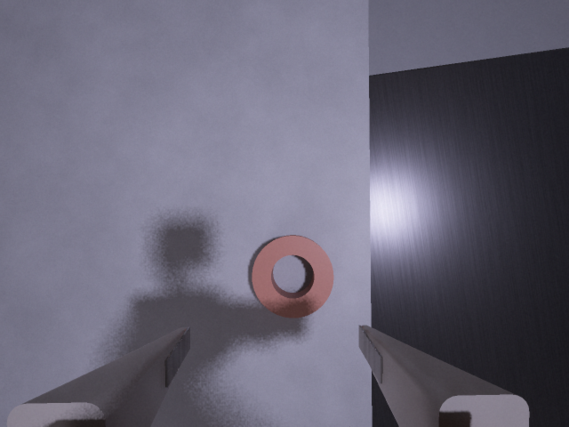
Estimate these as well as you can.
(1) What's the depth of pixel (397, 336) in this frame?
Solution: Approx. 23.7 cm
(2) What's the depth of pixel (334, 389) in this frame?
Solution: Approx. 23.7 cm
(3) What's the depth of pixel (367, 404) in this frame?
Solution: Approx. 23.6 cm
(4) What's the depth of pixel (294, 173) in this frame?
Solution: Approx. 24.5 cm
